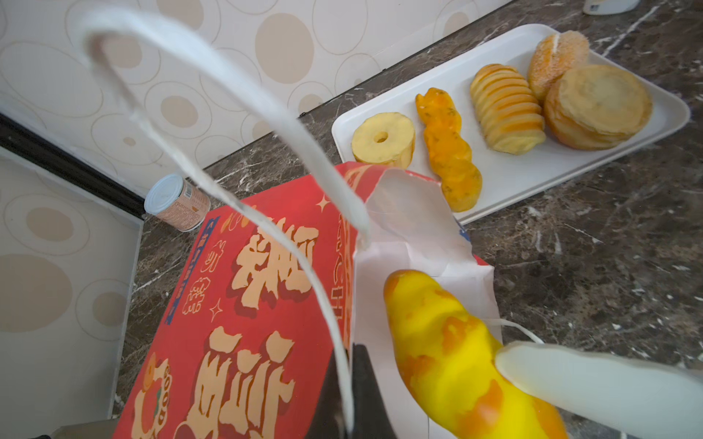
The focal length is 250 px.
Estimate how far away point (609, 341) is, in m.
0.21
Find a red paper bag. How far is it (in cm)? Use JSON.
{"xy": [247, 303], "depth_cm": 14.1}
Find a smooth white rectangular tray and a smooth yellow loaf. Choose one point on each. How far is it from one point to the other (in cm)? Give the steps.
Smooth white rectangular tray: at (533, 167), depth: about 30.4 cm
Smooth yellow loaf: at (438, 342), depth: about 13.7 cm
Difference in the image plane: about 21.8 cm
Depth difference = 30.4 - 13.7 = 16.7 cm
Total distance = sqrt(difference in the image plane^2 + depth difference^2) = sqrt(21.8^2 + 16.7^2) = 27.5 cm
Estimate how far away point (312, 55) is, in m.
0.46
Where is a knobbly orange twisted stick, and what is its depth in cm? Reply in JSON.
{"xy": [447, 152], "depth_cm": 31.4}
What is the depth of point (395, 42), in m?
0.49
